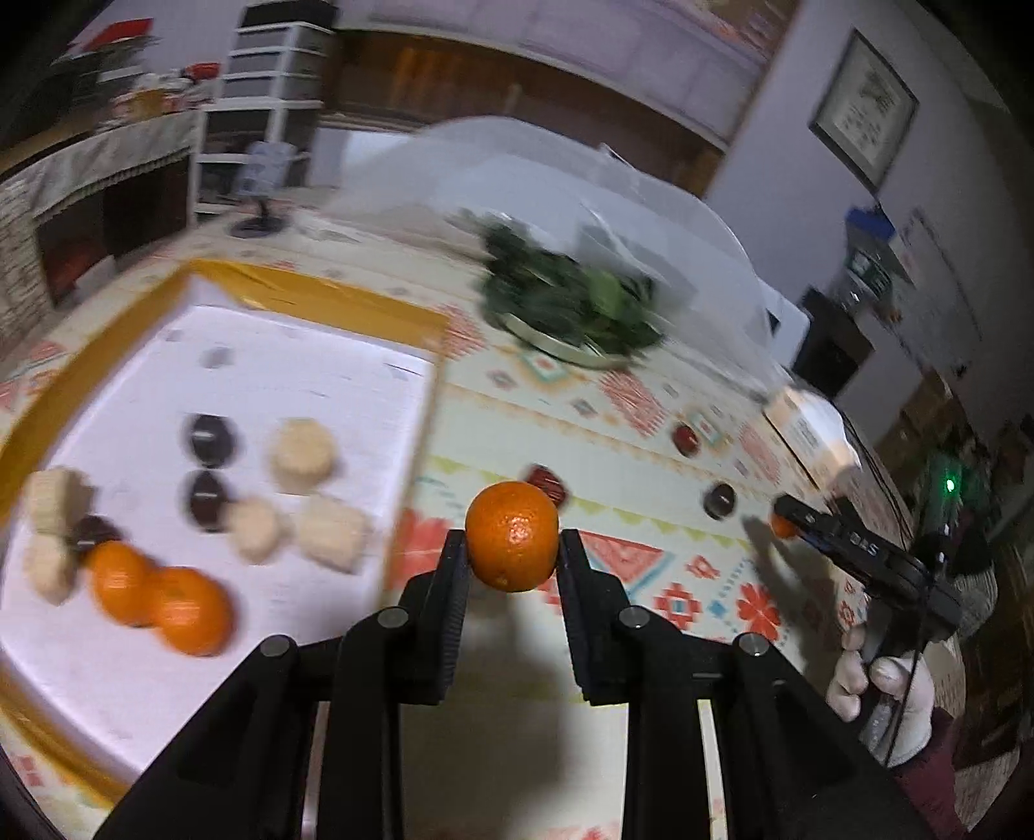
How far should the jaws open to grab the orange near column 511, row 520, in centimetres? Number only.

3

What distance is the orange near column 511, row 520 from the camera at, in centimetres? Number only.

11

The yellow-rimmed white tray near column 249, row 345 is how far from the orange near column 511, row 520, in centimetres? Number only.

24

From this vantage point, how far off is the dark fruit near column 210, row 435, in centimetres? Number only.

16

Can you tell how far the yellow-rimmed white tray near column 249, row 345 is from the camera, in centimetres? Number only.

23

